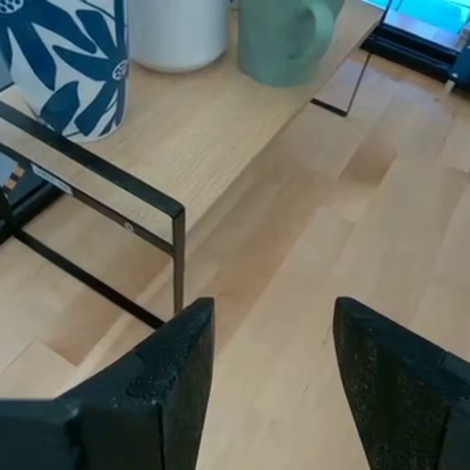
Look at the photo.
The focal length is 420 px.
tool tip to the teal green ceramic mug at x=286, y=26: 26.8 centimeters
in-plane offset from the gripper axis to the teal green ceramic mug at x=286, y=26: right 2.8 centimeters; up 9.7 centimeters
